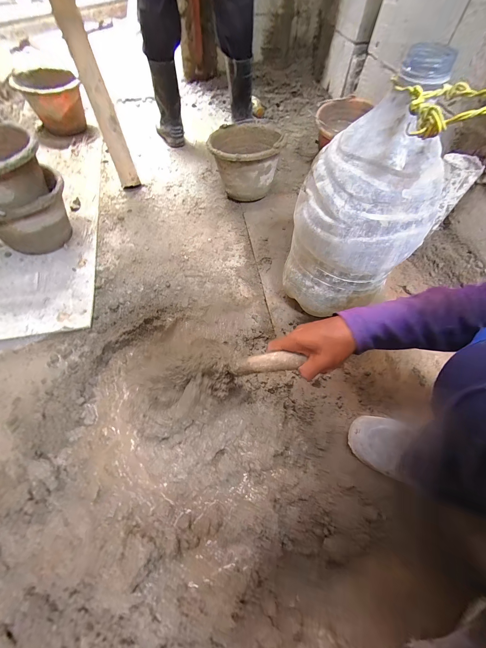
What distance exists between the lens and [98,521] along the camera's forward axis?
38.3 centimetres

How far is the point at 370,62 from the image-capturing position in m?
0.85

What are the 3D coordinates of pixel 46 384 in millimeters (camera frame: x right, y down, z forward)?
(-418, 129, 530)

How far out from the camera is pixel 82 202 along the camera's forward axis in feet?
2.70

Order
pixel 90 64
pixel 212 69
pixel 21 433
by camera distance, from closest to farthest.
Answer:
pixel 21 433
pixel 90 64
pixel 212 69

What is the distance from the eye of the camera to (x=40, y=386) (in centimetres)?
52.9

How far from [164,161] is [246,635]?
128.7cm

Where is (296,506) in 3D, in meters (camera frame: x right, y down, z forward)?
(0.091, 0.312, 0.427)

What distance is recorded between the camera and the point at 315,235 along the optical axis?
0.43 meters

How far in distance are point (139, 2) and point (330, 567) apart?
1478mm

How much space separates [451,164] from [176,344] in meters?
0.74

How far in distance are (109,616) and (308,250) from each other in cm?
63.7

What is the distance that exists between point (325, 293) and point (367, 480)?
14.47 inches

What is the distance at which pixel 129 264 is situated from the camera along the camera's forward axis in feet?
2.35

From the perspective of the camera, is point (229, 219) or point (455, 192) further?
point (229, 219)

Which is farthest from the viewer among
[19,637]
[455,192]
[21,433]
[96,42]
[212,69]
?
[96,42]

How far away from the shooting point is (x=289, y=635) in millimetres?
369

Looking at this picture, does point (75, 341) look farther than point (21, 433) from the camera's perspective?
Yes

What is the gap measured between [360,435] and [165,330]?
460mm

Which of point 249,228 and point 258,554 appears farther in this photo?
point 249,228

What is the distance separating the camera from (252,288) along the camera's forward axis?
2.267ft

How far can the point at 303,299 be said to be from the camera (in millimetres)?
565

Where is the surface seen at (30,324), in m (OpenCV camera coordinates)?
(-0.503, 0.002, 0.588)
